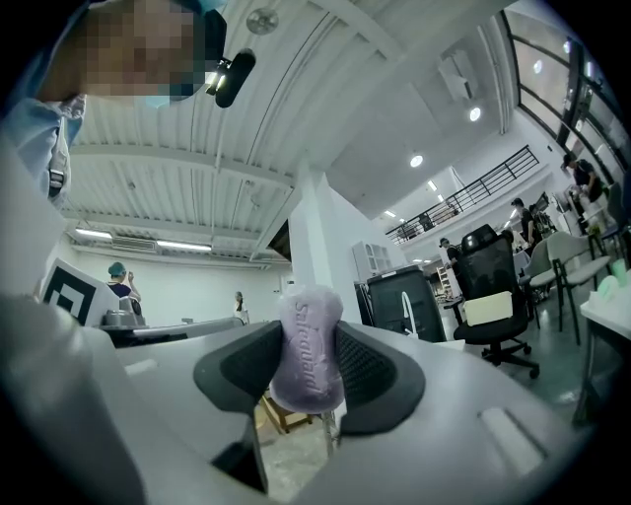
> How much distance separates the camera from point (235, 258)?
389.1 cm.
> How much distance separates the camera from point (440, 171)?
415.9 cm.
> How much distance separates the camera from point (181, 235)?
244.4 cm.
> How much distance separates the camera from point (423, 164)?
425.3 cm.
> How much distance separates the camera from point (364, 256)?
253.5 cm.
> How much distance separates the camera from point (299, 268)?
201.6 cm.
